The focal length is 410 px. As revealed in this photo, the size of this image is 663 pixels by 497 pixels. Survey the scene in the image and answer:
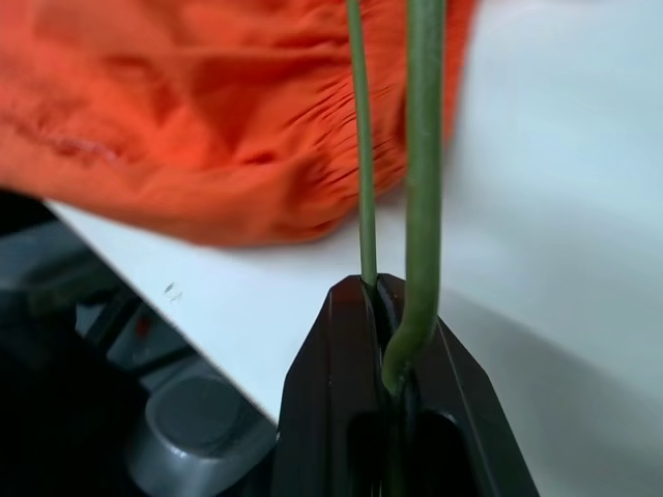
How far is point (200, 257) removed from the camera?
6.13 inches

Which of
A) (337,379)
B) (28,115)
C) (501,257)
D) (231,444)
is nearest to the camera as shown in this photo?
(337,379)

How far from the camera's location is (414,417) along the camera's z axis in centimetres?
6.0

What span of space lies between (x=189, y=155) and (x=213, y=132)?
0.046ft

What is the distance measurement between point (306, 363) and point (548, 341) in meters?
0.088

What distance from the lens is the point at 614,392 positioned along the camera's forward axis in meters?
0.113

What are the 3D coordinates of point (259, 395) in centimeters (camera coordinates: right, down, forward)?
(-2.3, 5.0, 14.0)

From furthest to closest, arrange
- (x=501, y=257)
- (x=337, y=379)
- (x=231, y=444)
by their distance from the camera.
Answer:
(x=231, y=444)
(x=501, y=257)
(x=337, y=379)

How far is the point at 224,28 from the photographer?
168mm

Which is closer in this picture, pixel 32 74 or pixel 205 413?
pixel 32 74

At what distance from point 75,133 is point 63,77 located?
0.029 meters

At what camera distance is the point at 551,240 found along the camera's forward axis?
0.127 m

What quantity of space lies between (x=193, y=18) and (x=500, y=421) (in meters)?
0.188

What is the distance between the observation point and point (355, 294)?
8.1cm

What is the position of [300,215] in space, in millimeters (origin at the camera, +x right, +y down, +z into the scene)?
(-9, -12, 141)

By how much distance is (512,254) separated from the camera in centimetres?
12.9

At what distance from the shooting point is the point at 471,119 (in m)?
0.141

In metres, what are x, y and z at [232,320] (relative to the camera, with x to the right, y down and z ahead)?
(-0.034, 0.026, 0.149)

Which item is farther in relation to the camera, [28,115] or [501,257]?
[28,115]

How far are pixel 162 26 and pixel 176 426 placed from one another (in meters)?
0.250

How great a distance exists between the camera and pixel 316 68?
0.159 meters

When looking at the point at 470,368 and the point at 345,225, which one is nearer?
the point at 470,368
